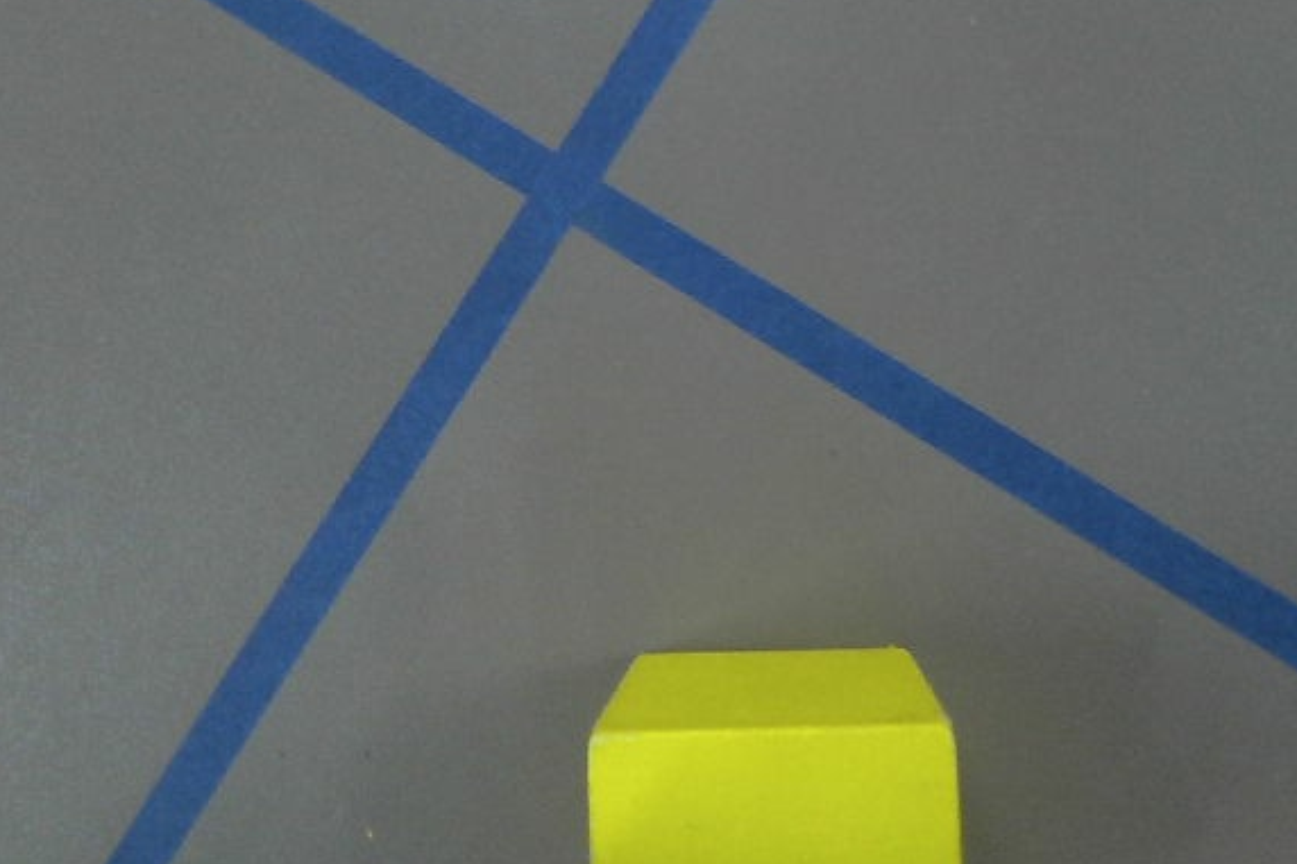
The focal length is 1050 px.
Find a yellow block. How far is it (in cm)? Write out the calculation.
Position in the image: (758, 760)
Opposite edges: (590, 760), (955, 760)
Size in pixels = 955 - 590 = 365 px
Actual size ~ 4.8 cm
Depth = focal length * actual size / size in pixels = 1050 * 4.8 / 365 = 13.8 cm
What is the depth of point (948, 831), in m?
0.14
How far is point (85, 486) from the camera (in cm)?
19.7
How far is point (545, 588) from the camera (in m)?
0.19
